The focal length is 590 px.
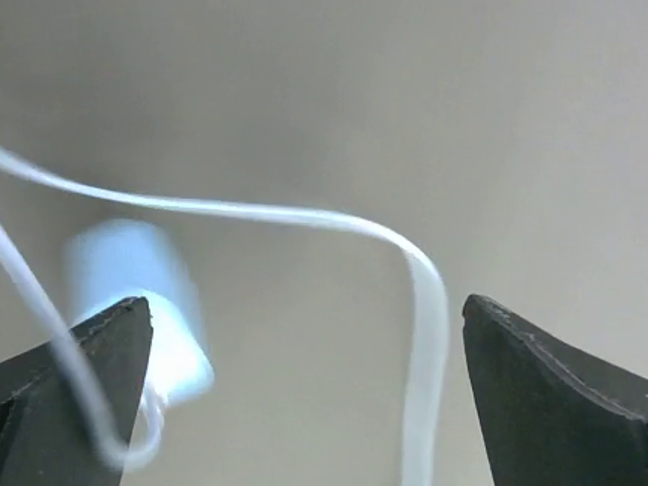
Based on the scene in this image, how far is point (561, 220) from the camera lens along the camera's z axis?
31.8 cm

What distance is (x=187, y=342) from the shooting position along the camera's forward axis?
0.770 ft

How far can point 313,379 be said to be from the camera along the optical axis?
0.265 meters

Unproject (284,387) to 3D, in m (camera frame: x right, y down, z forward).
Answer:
(-0.017, 0.064, 0.259)

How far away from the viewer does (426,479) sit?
30.3 cm

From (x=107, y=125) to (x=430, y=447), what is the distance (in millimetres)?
218

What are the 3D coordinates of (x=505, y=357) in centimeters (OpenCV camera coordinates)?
(3.6, 2.3, 11.9)

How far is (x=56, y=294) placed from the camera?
212 mm

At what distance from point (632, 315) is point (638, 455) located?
1.046 feet

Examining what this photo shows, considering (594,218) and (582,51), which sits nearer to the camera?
(582,51)

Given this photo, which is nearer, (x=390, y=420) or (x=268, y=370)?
(x=268, y=370)

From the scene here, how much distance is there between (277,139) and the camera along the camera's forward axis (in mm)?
240

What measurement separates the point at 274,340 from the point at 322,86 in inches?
4.33

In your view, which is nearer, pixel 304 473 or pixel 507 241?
pixel 304 473

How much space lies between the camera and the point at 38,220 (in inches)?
8.09

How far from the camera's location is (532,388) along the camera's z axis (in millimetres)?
104

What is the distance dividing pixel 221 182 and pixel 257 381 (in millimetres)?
87
